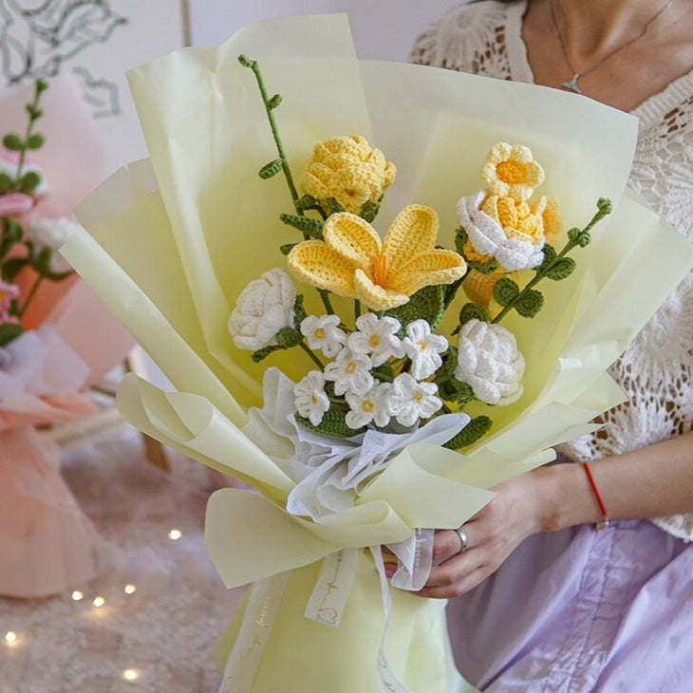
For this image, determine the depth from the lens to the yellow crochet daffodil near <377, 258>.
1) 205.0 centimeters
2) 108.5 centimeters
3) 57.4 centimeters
2
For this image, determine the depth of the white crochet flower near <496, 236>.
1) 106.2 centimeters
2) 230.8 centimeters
1
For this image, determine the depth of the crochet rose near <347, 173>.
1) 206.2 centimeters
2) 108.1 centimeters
2
